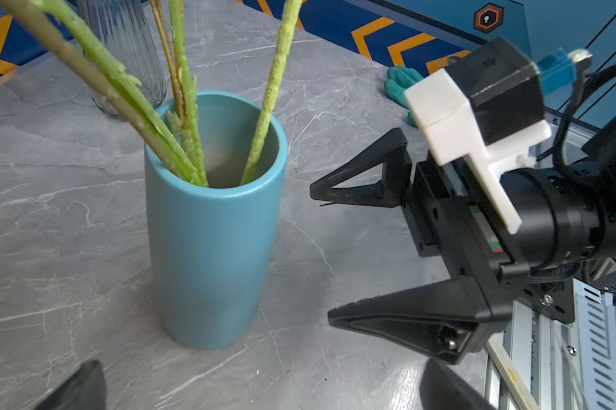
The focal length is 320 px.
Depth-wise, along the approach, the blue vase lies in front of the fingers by 2.8 inches.
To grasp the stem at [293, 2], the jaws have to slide right.
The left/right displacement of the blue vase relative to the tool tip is 1.0 inches to the left.
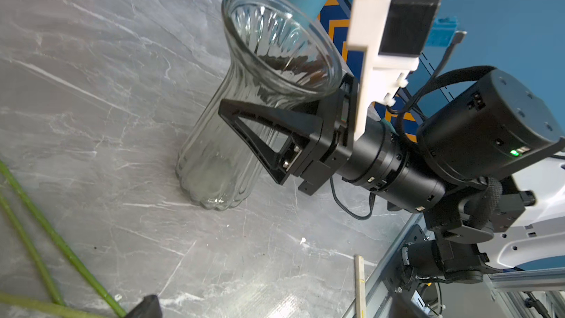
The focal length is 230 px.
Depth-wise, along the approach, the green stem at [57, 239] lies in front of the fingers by 4.6 inches.
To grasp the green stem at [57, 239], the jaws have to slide left.
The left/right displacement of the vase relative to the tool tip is 0.3 inches to the left.
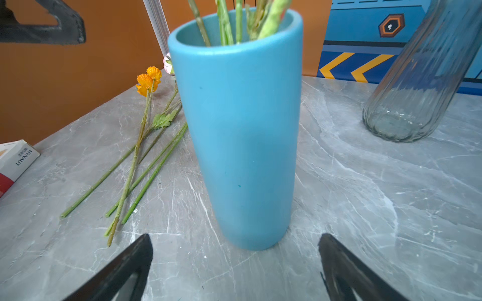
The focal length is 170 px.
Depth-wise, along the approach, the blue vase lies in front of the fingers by 0.6 inches.
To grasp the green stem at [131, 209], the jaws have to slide left.
